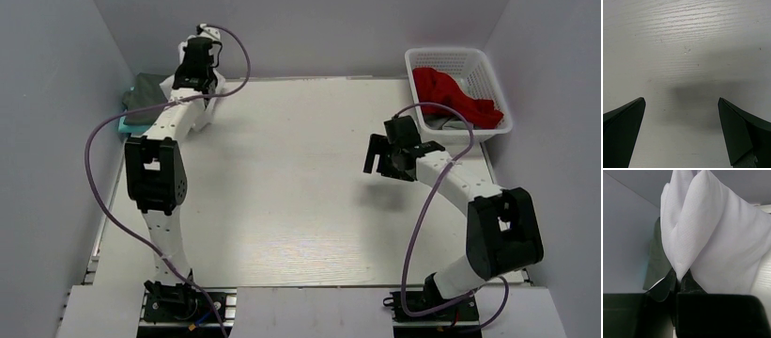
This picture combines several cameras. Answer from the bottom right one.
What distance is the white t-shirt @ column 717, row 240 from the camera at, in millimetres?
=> approx. 153 mm
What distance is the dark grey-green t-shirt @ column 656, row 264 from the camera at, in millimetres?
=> approx. 362 mm
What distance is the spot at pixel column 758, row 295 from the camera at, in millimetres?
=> approx. 272 mm
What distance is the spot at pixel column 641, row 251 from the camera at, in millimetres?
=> approx. 418 mm
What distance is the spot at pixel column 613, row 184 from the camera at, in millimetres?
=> approx. 333 mm
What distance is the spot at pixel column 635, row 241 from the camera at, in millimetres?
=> approx. 399 mm
